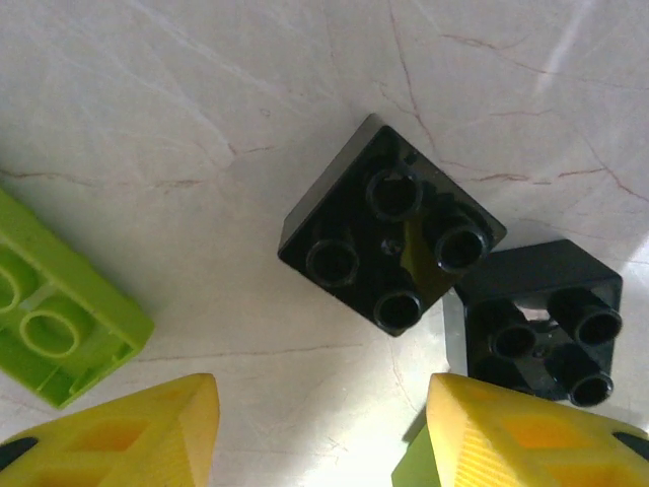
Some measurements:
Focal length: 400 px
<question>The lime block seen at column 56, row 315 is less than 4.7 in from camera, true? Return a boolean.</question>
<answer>True</answer>
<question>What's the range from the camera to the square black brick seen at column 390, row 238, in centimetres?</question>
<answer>Approximately 7.5 cm.</answer>
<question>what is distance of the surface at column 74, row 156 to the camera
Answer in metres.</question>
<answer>Roughly 0.087 m.</answer>
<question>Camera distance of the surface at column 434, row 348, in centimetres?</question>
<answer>It's roughly 10.8 cm from the lens.</answer>
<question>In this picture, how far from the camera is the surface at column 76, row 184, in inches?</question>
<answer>I'd estimate 3.5 in.</answer>
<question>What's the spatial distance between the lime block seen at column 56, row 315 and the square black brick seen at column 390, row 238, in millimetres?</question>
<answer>Straight line: 76 mm.</answer>
